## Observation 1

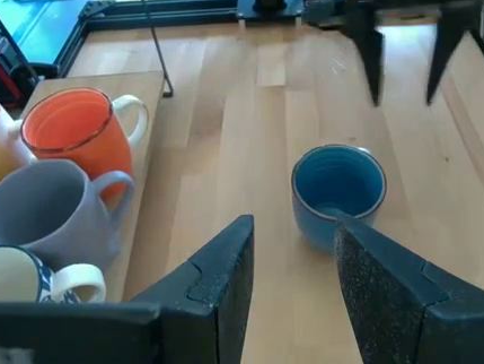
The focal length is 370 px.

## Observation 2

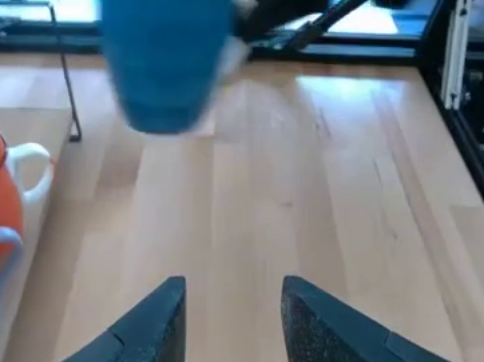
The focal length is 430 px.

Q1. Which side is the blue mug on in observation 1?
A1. Right

